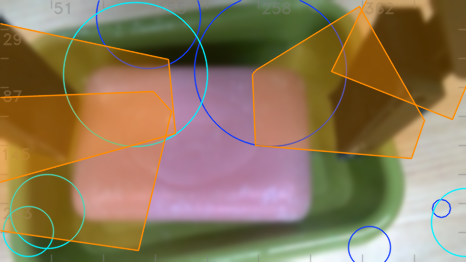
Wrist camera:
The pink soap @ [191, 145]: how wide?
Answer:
49 millimetres
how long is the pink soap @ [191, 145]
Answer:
69 millimetres
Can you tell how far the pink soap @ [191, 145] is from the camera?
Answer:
87 millimetres
